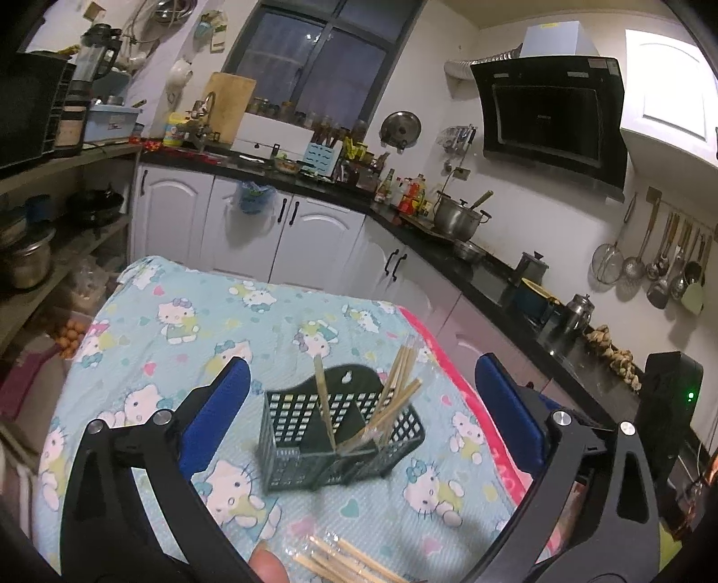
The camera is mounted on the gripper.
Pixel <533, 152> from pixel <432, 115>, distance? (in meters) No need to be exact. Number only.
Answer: 1.0
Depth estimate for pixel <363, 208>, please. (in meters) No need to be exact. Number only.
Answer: 1.4
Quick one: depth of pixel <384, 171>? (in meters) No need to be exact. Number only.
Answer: 1.9
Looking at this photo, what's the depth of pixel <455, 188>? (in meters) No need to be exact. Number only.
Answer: 1.7
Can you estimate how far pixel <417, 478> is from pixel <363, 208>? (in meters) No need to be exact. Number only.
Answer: 1.3
